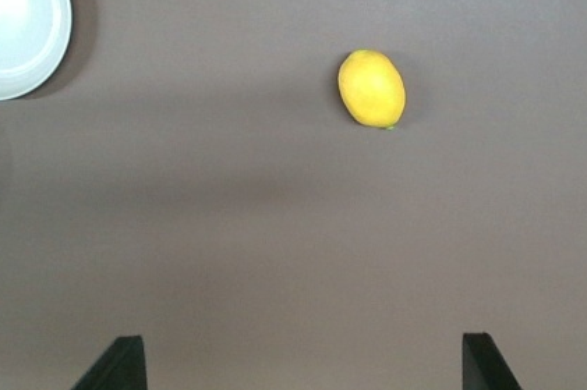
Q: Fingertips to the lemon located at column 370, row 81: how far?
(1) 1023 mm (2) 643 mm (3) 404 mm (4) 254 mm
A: 3
